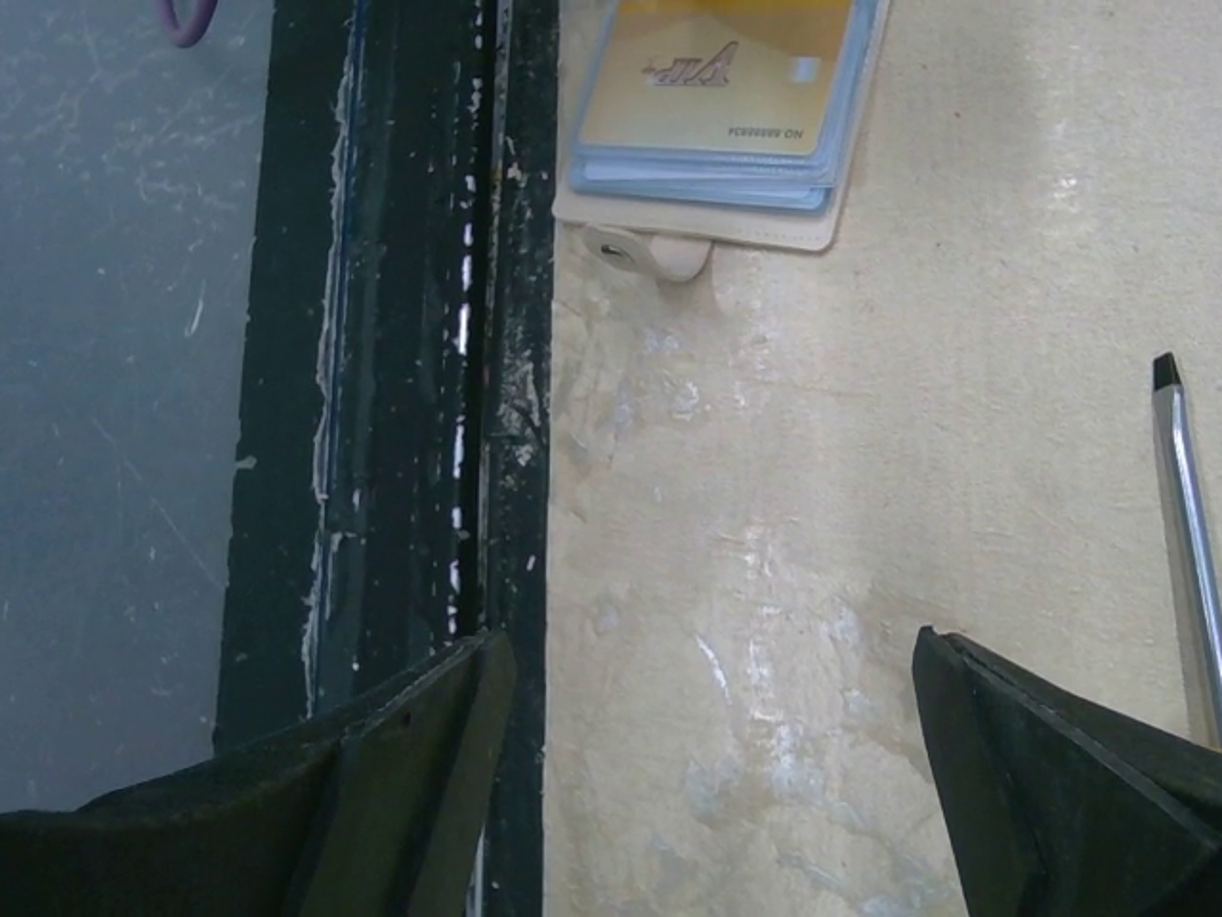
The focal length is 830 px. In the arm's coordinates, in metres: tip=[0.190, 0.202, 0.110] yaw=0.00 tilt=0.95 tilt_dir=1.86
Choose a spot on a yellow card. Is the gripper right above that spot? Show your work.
Yellow card: pixel (716, 67)
Spot straight below the gripper: (846, 584)
Gap right in the picture ≈ -0.040 m
Gap up in the picture ≈ 0.165 m
Picture right, in the arm's axes = (cos(yaw), sin(yaw)) = (cos(0.00), sin(0.00)) = (1.000, 0.000)
Picture up, in the arm's axes = (-sin(yaw), cos(yaw)) = (0.000, 1.000)
Move = gap right * picture right + gap up * picture up = -0.040 * (1.000, 0.000) + 0.165 * (0.000, 1.000) = (-0.040, 0.165) m
Goal = tip + move = (0.190, 0.202) + (-0.040, 0.165) = (0.150, 0.367) m
Distance to move = sqrt((-0.040)^2 + 0.165^2) = 0.170 m
Lined up (within 0.02 m)? 0.170 >= 0.02, so no
